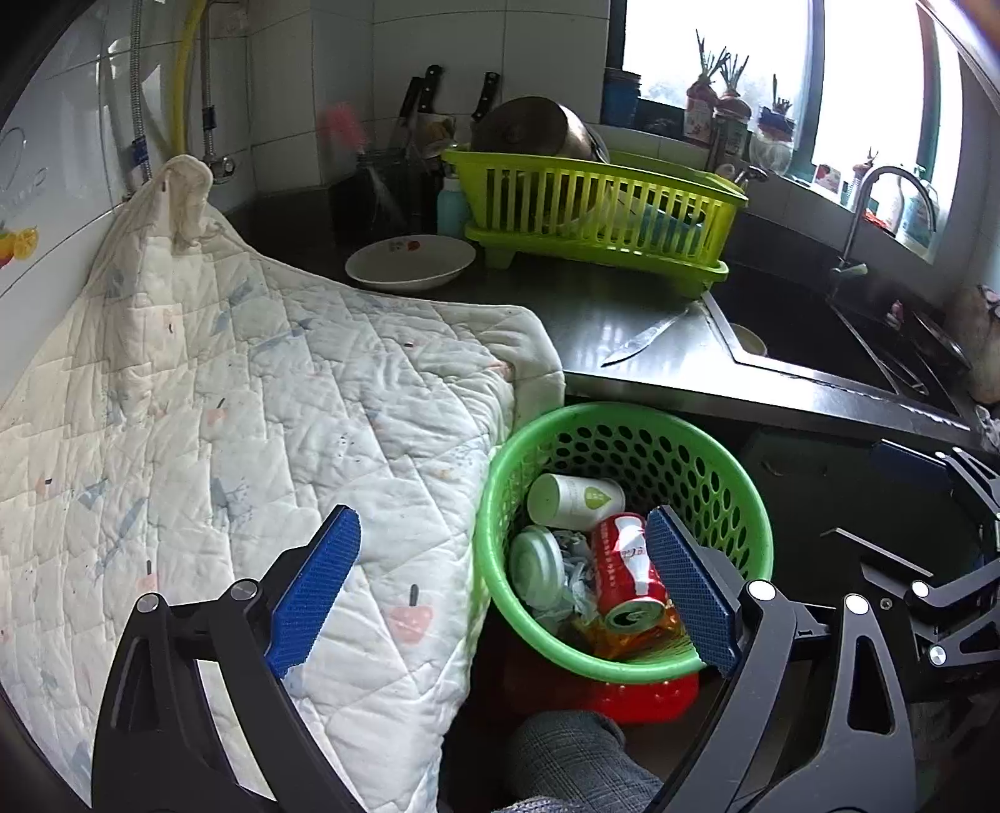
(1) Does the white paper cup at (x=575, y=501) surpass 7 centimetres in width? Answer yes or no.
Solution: no
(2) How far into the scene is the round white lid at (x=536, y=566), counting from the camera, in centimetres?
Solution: 34.7 centimetres
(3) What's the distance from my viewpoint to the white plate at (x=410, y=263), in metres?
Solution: 0.542 metres
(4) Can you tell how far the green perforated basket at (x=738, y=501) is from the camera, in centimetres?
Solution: 31.9 centimetres
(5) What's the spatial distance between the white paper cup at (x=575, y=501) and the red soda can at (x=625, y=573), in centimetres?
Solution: 9.3 centimetres
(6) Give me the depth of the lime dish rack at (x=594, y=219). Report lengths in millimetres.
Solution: 468 millimetres
